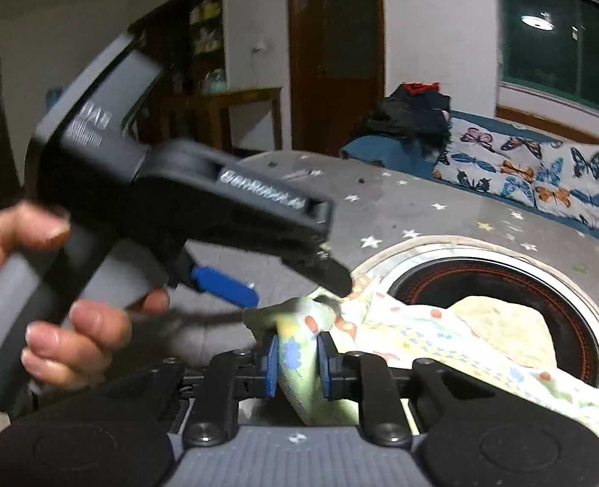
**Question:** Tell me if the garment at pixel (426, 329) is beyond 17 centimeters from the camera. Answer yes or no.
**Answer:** Yes

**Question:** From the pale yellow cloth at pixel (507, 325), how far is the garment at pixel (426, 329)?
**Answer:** About 9.8 centimeters

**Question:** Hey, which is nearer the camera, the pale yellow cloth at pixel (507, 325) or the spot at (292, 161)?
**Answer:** The pale yellow cloth at pixel (507, 325)

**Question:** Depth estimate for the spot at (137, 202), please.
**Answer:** About 11.9 centimeters

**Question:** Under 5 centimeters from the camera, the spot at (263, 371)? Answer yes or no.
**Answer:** No

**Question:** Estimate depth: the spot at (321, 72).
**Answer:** About 233.2 centimeters

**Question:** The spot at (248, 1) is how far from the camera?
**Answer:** About 234.0 centimeters

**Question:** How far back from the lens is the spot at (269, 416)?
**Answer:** About 18.1 centimeters

